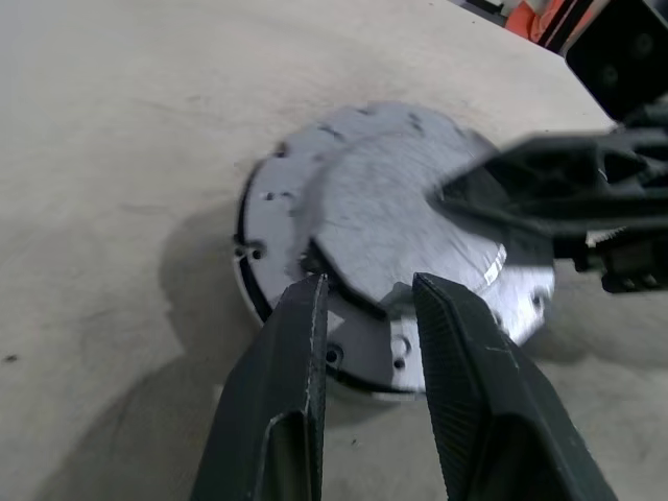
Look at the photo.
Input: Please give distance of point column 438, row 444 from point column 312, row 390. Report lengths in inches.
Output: Roughly 1.3 inches
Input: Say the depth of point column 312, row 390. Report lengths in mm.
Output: Roughly 61 millimetres
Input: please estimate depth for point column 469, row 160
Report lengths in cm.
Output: Roughly 13.7 centimetres
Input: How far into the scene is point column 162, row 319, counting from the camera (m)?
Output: Roughly 0.119 metres
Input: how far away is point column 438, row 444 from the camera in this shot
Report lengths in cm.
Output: Roughly 7.7 centimetres
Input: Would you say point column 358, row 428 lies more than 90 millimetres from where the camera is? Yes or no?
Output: Yes
